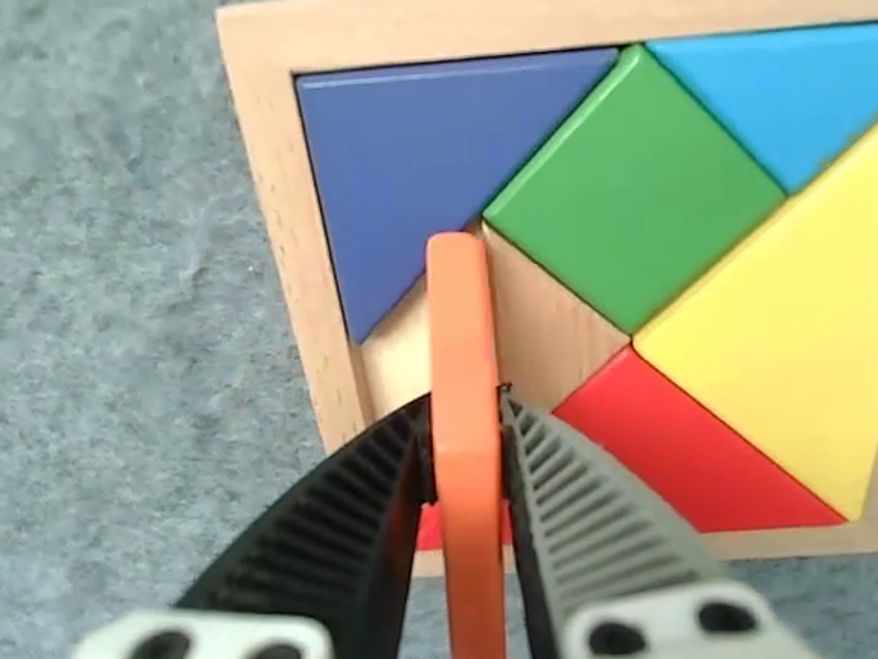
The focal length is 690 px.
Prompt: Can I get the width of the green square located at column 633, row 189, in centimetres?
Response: 3.5 centimetres

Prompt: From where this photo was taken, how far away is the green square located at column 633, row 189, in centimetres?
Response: 11.0 centimetres

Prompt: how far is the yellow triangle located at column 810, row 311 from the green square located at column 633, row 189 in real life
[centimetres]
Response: 3.9 centimetres

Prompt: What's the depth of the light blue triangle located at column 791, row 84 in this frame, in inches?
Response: 4.0 inches

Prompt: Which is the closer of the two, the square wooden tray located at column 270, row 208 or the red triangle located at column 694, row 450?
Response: The square wooden tray

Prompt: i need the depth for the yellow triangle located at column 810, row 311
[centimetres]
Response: 12.0 centimetres

